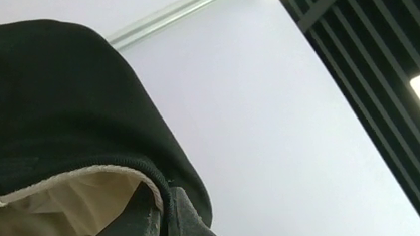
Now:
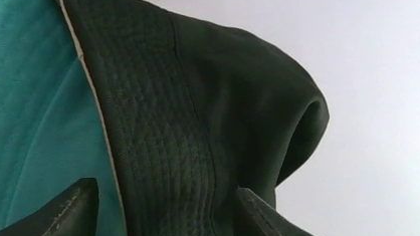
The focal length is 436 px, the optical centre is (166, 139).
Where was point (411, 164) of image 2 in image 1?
[296, 216]
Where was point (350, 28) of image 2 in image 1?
[199, 101]
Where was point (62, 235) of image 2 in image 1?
on the gripper
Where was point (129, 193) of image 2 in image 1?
moved
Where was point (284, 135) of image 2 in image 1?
moved
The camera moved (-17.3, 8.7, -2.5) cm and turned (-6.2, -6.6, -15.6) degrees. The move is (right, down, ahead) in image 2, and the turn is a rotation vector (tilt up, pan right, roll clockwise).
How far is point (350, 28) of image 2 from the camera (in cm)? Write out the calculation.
Match in image 1: (199, 101)
Lens distortion: small
Corrected for the turn = (199, 101) rotated by (6.2, 6.6, 15.6) degrees = (266, 70)
Disparity in x = 266 - 350 = -84 px
Pixels from centre = 266 - 166 = 100 px
Depth = (focal length * move right - pixels from centre * move ahead) / disparity = (436 * (-17.3) - 100 * (-2.5)) / (-84) = (-7542.8 - (-250)) / (-84) = -7292.8 / (-84) = 86.8 cm
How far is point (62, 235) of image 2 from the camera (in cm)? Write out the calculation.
Match in image 1: it moves with the camera, so can't triangulate
Estimated depth ~ 10.0 cm
